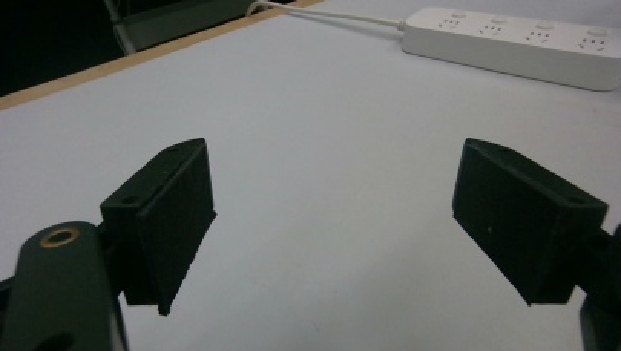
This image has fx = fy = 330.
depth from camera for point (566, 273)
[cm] 7.5 centimeters
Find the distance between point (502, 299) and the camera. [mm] 165 millimeters
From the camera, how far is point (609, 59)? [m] 0.275 meters
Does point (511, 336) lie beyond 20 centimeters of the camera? no
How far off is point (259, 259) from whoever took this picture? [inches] 7.7 inches
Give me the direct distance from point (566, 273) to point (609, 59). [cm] 30.0 centimeters
